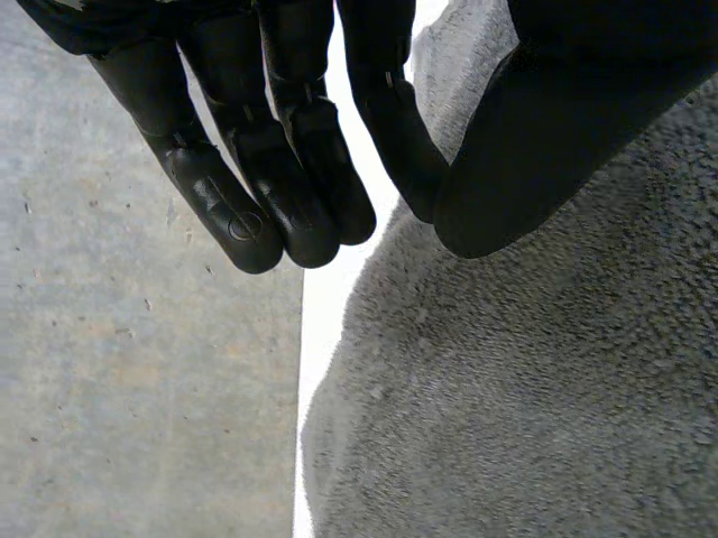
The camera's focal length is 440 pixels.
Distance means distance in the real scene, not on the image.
| point-to-point distance the spot at pixel column 152, row 330–the spot at pixel column 300, row 341 | 14 centimeters. |
| camera distance difference the spot at pixel column 300, row 341 vs the spot at pixel column 57, row 336 | 9 centimeters. |
| distance from the spot at pixel column 57, row 336 to the spot at pixel column 154, row 295 | 8 centimeters. |
